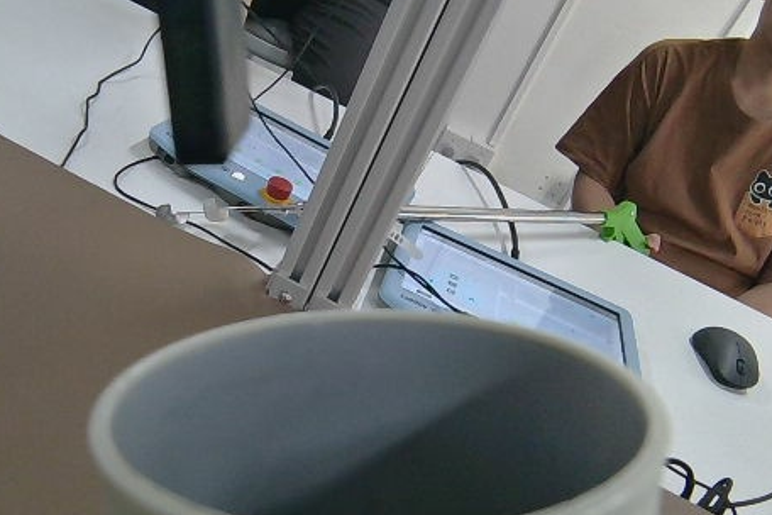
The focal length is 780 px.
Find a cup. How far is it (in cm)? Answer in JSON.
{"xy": [373, 492], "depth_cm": 15.8}
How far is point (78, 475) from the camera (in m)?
0.419
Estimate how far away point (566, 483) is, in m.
0.135
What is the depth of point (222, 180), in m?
0.877
